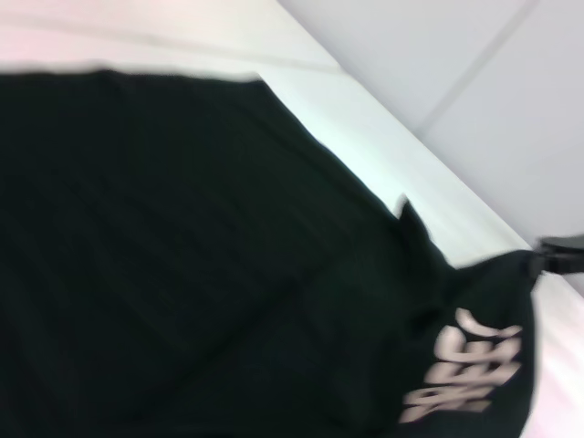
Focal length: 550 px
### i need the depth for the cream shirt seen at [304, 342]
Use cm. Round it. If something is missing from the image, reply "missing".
missing

